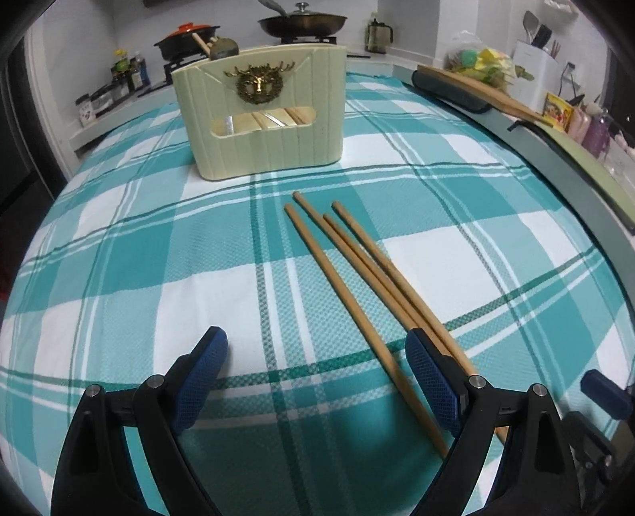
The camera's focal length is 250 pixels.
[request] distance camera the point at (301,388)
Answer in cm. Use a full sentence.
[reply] The point at (301,388) appears at a camera distance of 11.6 cm.
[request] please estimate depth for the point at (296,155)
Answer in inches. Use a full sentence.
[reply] Measured from the camera, the point at (296,155) is 9.0 in away.
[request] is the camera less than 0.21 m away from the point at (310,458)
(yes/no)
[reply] yes
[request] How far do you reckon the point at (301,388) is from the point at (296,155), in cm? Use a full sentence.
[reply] As the crow flies, the point at (301,388) to the point at (296,155) is 20.4 cm.
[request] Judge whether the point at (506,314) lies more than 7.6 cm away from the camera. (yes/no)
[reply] yes
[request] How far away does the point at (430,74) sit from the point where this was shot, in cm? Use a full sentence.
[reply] In this image, the depth of the point at (430,74) is roughly 42.1 cm.
